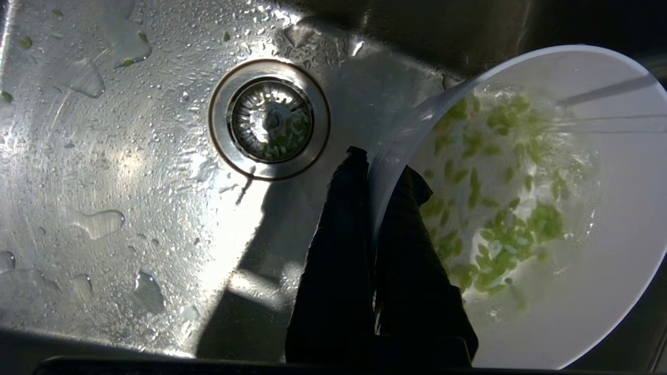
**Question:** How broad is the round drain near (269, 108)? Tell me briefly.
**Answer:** About 11.9 centimetres, judging by the image.

